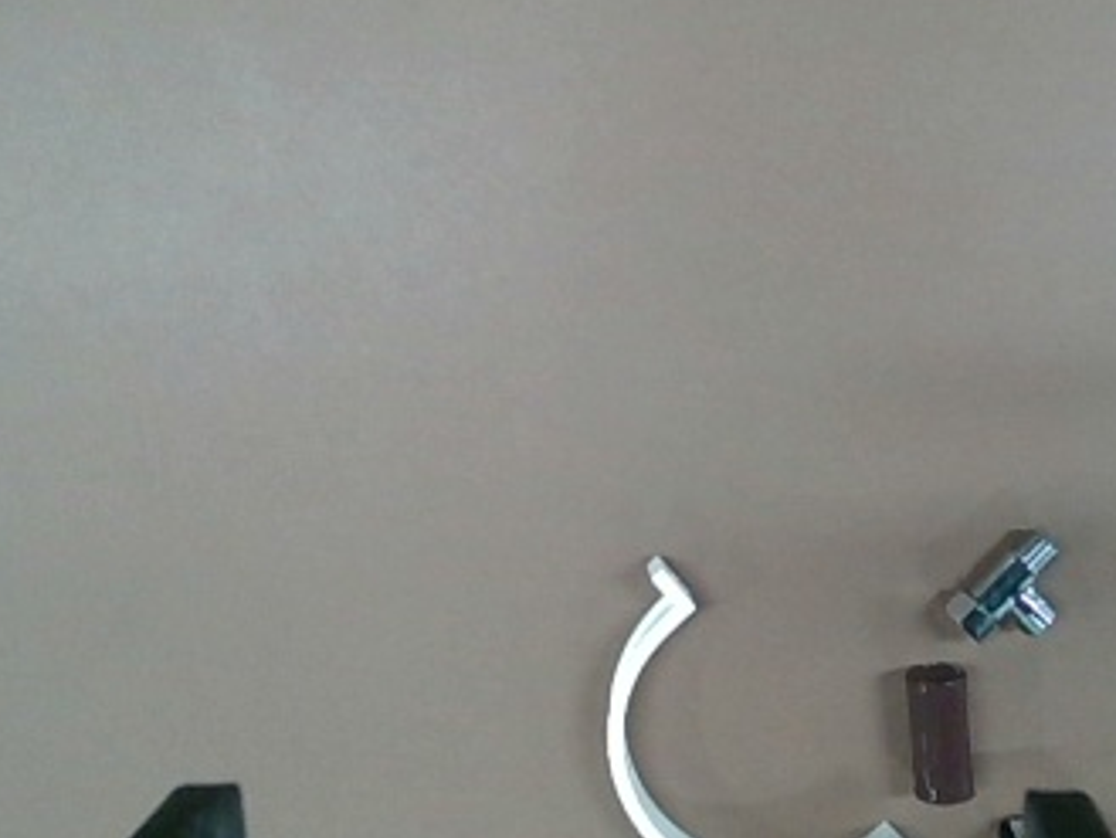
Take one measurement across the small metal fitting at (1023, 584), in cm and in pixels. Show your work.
Real size ≈ 6.0 cm
Endpoints: (969, 637), (1060, 550)
Size in pixels = √((1060 - 969)² + (637 - 550)²) = 126 px
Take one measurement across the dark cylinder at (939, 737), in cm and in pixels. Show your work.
Real size ≈ 6.6 cm
Endpoints: (934, 666), (945, 802)
Size in pixels = √((945 - 934)² + (802 - 666)²) = 136 px
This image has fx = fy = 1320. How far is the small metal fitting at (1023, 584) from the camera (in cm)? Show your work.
Depth = focal length · real size / size in pixels = 1320 · 6.0 / 126 = 62.9 cm
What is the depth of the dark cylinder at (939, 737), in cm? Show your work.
Depth = focal length · real size / size in pixels = 1320 · 6.6 / 136 = 64.1 cm
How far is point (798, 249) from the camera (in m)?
0.627
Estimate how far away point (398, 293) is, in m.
0.622
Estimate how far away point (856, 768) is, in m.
0.648
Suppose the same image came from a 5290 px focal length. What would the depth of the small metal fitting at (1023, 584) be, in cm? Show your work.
Depth = focal length · real size / size in pixels = 5290 · 6.0 / 126 = 251.9 cm
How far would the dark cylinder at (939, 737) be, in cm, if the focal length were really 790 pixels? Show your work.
Depth = focal length · real size / size in pixels = 790 · 6.6 / 136 = 38.3 cm
